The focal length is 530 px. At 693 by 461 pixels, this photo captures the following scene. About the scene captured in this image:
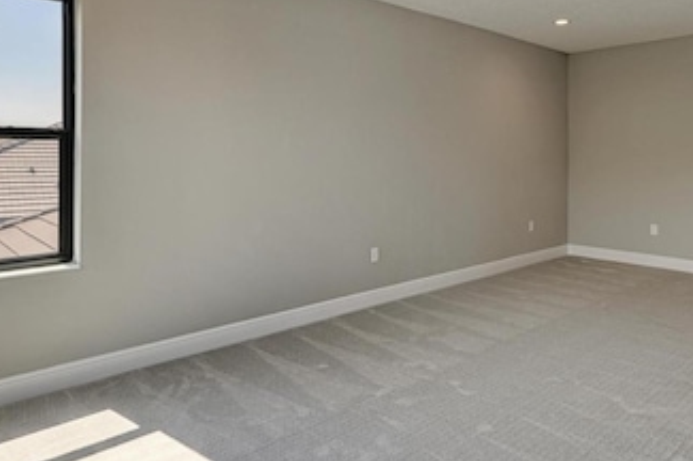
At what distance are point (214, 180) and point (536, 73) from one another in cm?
406

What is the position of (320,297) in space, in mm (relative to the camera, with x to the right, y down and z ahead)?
(-146, 486, 4341)

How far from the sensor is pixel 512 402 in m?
2.85

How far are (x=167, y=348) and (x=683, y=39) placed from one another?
5756 millimetres

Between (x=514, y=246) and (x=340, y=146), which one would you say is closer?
(x=340, y=146)

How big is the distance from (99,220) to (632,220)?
542 cm

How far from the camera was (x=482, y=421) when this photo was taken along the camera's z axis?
268 centimetres

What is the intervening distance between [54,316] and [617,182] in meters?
5.63

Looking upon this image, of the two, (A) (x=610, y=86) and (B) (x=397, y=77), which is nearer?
(B) (x=397, y=77)

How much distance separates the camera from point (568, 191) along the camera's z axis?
6.48m

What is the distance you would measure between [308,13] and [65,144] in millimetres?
1849

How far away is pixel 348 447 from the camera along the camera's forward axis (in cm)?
254

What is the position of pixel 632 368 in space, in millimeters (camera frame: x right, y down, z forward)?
(1752, 823, 3147)

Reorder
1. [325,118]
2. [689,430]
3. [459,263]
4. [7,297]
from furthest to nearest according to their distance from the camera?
[459,263] > [325,118] > [7,297] > [689,430]

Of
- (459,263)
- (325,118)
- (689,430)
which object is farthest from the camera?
(459,263)

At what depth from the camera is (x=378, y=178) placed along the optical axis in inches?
181

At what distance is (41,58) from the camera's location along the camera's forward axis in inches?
124

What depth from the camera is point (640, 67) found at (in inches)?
219

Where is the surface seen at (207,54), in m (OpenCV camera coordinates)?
(-0.87, -1.18, 3.56)

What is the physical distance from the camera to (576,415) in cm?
267

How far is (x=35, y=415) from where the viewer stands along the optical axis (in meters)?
3.07

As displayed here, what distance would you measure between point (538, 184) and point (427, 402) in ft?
12.9

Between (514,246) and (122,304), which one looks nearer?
(122,304)
